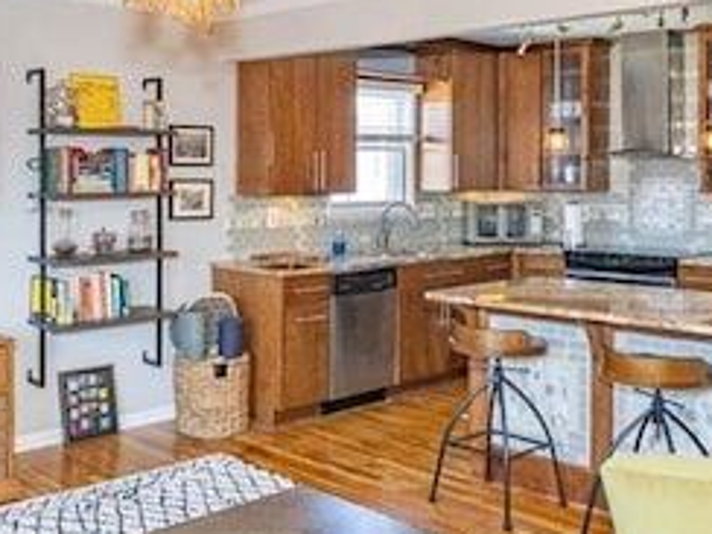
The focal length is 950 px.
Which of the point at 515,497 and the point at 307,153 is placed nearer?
the point at 515,497

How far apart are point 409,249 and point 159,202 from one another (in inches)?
91.8

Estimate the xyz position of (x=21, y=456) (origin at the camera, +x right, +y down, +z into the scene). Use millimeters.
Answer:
(-1760, 986, 4944)

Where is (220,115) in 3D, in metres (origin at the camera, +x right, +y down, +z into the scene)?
(-0.87, -0.97, 5.93)

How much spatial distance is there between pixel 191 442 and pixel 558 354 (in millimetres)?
2067

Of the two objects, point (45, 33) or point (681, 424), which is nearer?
point (681, 424)

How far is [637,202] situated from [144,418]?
402 cm

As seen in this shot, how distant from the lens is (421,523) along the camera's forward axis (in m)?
4.21

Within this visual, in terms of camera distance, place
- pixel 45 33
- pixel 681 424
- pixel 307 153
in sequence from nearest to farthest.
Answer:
1. pixel 681 424
2. pixel 45 33
3. pixel 307 153

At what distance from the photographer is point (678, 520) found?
102 inches

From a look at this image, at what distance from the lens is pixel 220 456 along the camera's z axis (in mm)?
5078

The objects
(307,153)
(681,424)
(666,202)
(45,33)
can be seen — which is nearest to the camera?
(681,424)

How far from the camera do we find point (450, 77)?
279 inches

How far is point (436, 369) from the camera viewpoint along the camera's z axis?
6.76 meters

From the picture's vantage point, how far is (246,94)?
5.98 metres

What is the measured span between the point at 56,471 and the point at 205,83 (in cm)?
248

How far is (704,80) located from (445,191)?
1.92m

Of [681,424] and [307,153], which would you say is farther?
[307,153]

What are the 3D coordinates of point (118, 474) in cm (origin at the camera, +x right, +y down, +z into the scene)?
(-119, 102, 474)

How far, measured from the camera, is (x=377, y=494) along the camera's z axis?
4.57 m

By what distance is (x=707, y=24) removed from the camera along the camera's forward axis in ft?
21.3

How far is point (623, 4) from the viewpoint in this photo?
4063 millimetres

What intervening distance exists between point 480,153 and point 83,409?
3.63 meters
